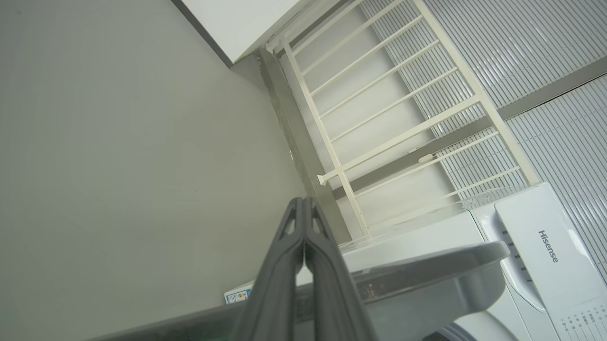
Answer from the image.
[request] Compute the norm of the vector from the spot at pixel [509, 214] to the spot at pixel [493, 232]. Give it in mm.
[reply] 41
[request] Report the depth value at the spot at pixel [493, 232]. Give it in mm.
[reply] 387
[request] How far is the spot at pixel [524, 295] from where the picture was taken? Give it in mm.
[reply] 371
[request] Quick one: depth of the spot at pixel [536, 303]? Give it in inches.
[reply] 14.4
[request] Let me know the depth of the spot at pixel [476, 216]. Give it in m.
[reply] 0.396
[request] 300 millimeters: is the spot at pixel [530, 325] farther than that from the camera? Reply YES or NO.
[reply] YES
